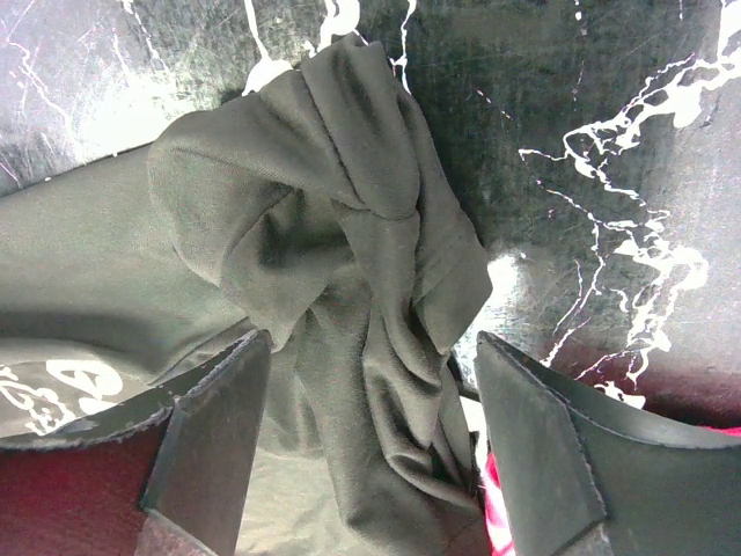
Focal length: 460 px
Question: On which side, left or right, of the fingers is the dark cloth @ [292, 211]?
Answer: Confirmed: left.

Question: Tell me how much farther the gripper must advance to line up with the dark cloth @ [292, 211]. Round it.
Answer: 4 cm forward.

